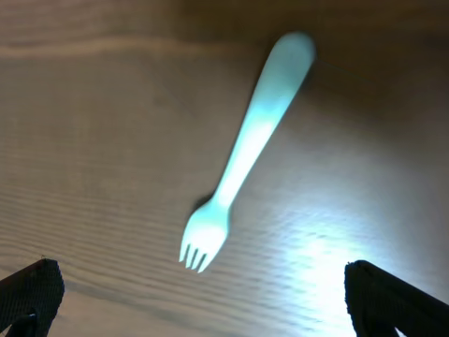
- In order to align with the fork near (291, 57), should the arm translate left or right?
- From what I can see, right.
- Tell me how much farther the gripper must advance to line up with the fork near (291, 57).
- The fork near (291, 57) is 104 millimetres ahead.
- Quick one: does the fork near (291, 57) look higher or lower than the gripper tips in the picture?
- In the picture, the fork near (291, 57) appears higher than the gripper tips.
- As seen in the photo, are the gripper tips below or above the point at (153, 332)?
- The gripper tips appear above the point at (153, 332) in the photo.
